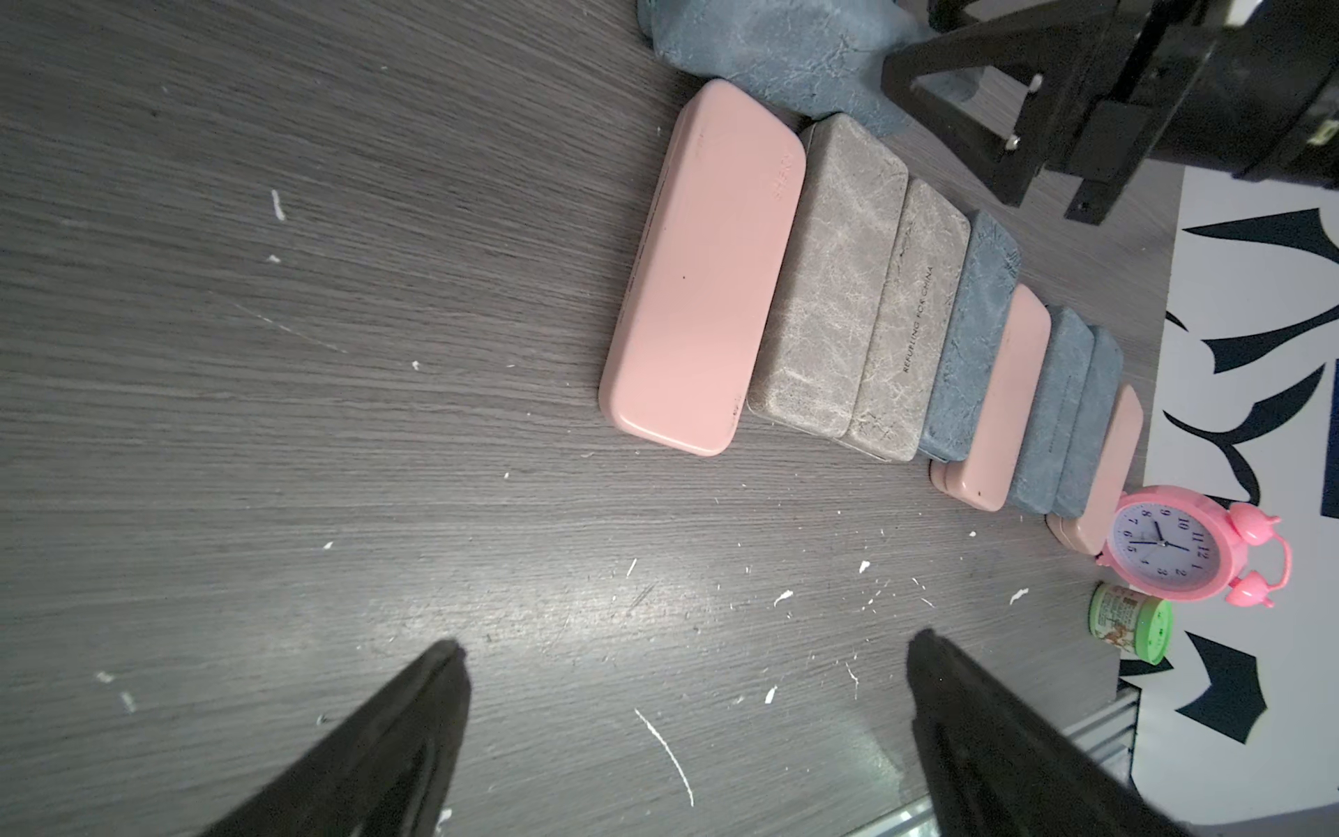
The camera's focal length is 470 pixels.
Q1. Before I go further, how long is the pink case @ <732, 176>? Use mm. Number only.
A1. 156

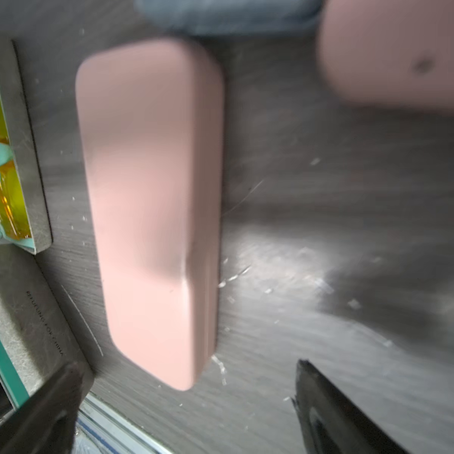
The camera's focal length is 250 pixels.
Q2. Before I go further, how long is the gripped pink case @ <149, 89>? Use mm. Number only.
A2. 156

